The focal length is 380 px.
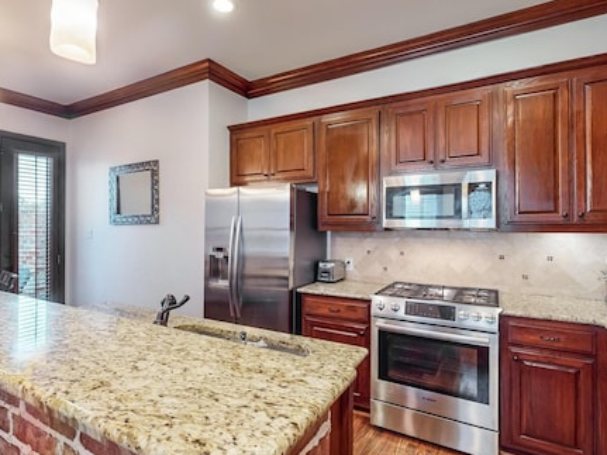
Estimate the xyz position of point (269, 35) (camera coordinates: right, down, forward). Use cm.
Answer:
(-26, -145, 282)

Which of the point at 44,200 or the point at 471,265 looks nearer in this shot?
the point at 471,265

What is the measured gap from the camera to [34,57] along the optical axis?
10.1 feet

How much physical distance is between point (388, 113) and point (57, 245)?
3918 mm

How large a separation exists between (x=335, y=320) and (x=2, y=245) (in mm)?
3559

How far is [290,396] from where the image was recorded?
707 millimetres

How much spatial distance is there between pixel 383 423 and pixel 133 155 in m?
3.34

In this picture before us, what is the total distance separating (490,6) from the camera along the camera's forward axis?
2.51 meters

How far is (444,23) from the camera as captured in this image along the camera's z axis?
2710mm

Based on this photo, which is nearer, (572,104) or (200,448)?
(200,448)

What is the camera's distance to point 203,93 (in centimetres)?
334

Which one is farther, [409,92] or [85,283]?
[85,283]

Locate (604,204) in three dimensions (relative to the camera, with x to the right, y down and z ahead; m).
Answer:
(1.78, -0.14, 2.32)

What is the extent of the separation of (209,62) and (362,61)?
1.31 m

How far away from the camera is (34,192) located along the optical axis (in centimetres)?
408

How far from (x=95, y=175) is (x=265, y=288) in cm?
257

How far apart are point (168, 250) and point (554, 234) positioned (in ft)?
10.4

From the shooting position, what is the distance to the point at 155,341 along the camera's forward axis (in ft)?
3.35

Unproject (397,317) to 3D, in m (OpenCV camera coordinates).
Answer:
(0.63, 0.61, 2.59)

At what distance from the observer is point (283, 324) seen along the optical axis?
294cm

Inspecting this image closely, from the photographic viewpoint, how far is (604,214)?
91.4 inches

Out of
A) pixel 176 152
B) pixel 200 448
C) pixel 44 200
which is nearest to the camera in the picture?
pixel 200 448

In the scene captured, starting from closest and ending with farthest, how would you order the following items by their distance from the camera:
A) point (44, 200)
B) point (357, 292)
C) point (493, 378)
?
point (493, 378), point (357, 292), point (44, 200)
